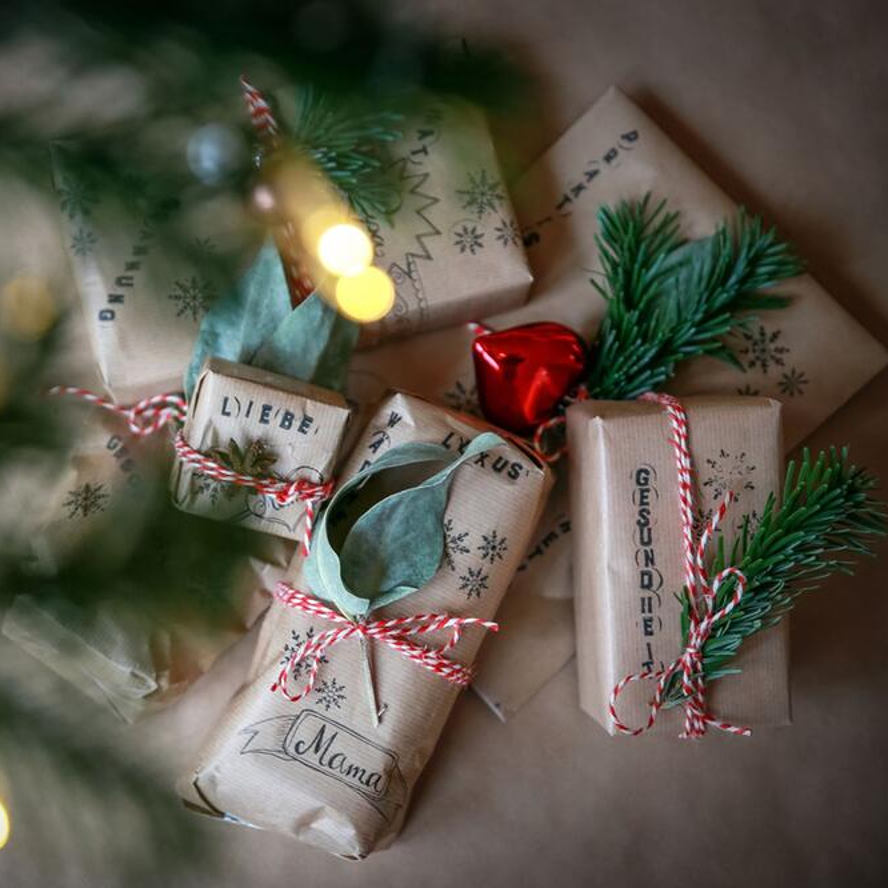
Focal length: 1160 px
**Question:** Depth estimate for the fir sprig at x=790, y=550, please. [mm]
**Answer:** 472

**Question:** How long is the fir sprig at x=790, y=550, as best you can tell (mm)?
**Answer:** 125

